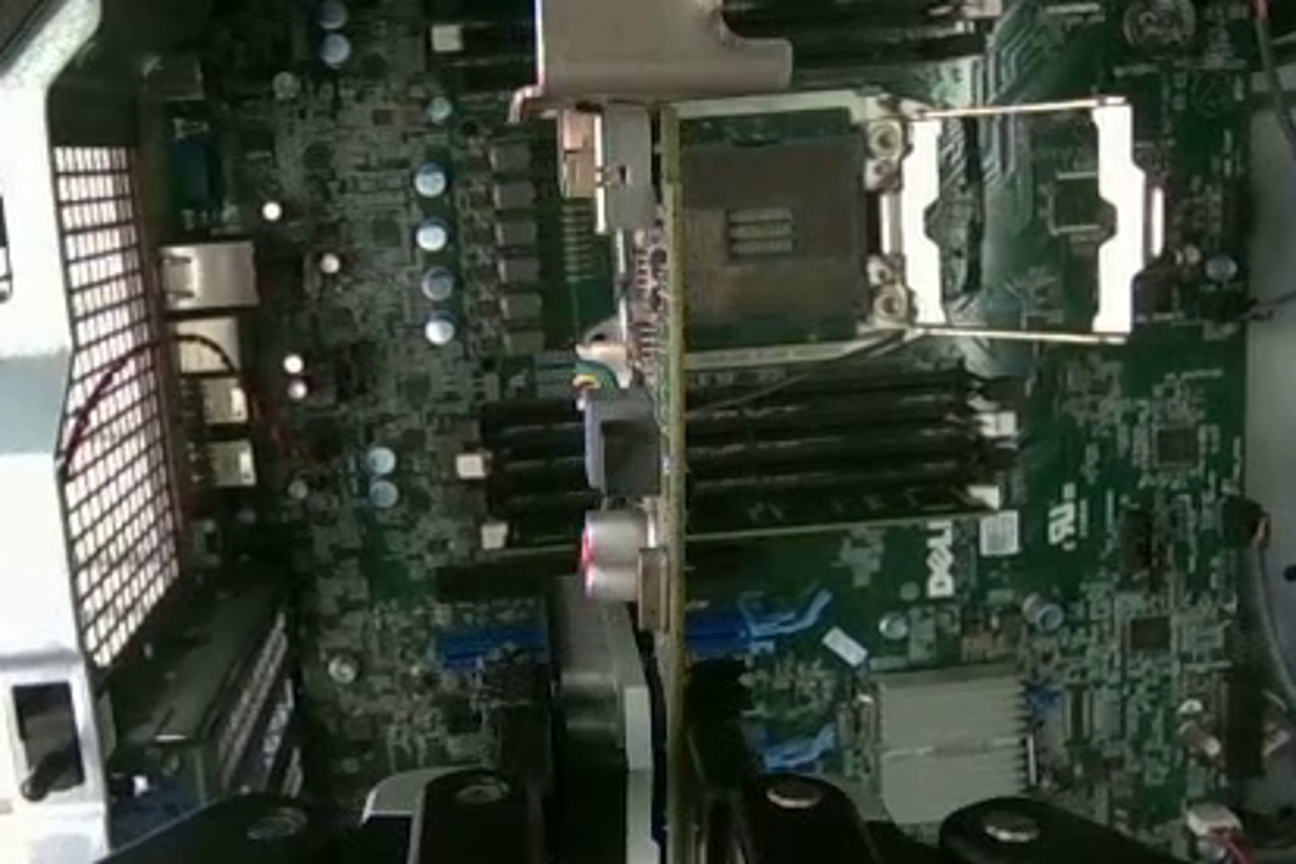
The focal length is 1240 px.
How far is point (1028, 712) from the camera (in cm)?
37.3
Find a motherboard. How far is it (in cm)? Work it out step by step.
Pixel: (959, 417)
Edges: (175, 376), (1243, 366)
Size in pixels = sqrt((1243 - 175)^2 + (376 - 366)^2) = 1068 px
Actual size ≈ 30.7 cm
Depth = focal length * actual size / size in pixels = 1240 * 30.7 / 1068 = 35.6 cm
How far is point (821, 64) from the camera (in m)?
0.342
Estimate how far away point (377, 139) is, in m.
0.344
